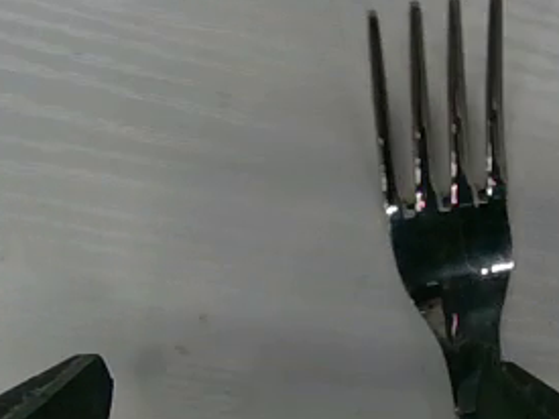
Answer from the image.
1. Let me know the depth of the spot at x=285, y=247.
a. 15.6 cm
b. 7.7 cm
a
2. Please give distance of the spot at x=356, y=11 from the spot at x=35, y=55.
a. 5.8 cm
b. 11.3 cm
a
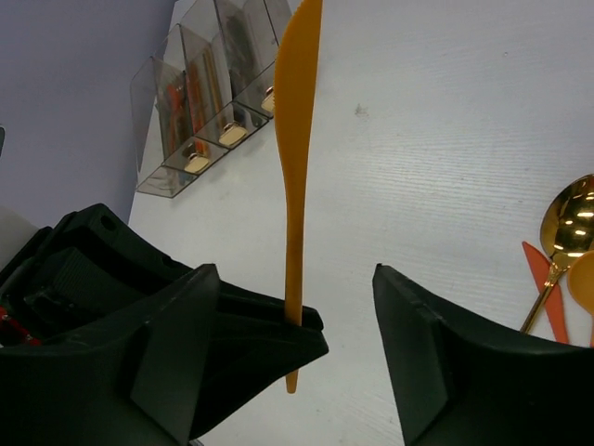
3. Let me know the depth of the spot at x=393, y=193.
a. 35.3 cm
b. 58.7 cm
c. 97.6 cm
a
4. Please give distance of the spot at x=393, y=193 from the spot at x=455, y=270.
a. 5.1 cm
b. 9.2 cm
b
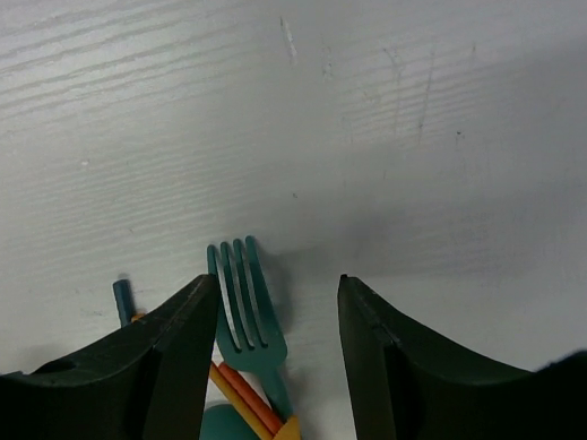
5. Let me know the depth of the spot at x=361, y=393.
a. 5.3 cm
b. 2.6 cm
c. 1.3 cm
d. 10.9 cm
d
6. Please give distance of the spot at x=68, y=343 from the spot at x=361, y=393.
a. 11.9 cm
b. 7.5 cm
a
